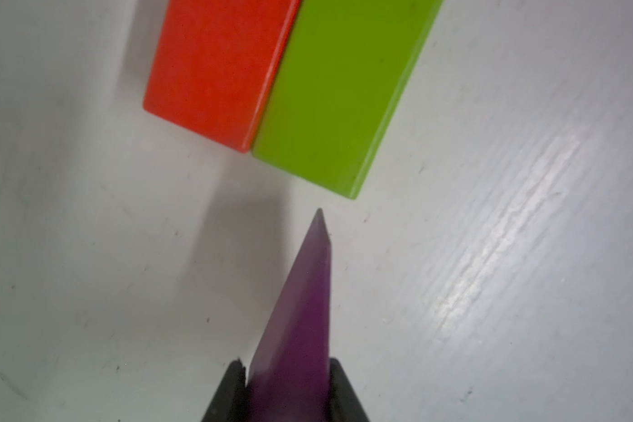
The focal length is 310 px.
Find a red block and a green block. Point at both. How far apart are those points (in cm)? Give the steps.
Red block: at (227, 37), depth ~ 7.2 cm
Green block: at (355, 60), depth ~ 7.0 cm
Offset in the image plane ~ 3.0 cm
Depth offset = 7.2 - 7.0 = 0.2 cm
Total distance = sqrt(offset in the image plane**2 + depth offset**2) = sqrt(3.0**2 + 0.2**2) = 3.0 cm
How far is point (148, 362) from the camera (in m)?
0.129
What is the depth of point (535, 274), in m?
0.107
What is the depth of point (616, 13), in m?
0.088
